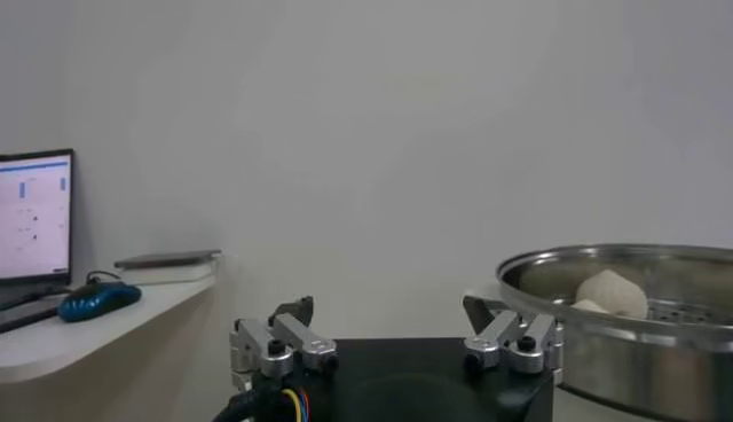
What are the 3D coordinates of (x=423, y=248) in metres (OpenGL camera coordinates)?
(0.099, -0.054, -0.663)

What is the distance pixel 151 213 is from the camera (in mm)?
693

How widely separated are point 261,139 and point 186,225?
211 millimetres

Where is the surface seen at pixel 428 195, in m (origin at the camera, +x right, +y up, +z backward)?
(0.108, 0.037, -0.655)

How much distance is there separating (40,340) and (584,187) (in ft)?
2.542

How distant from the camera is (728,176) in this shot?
61.7cm

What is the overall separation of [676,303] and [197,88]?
0.794 m

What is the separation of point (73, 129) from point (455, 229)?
721 mm

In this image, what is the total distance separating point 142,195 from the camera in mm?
691

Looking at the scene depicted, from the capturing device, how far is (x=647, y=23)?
60.9 cm

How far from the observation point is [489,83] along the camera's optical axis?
634 millimetres

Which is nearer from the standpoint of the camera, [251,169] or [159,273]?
[159,273]

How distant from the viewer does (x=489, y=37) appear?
0.629 metres

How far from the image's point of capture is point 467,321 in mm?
670

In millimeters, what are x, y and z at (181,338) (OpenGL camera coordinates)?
(-349, -229, -708)

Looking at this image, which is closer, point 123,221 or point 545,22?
point 545,22

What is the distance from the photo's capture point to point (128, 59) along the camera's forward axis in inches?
26.61

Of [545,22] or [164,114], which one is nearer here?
[545,22]

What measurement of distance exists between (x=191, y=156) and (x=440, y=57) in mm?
470

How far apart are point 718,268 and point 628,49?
1.234 feet

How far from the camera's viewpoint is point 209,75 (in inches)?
26.27
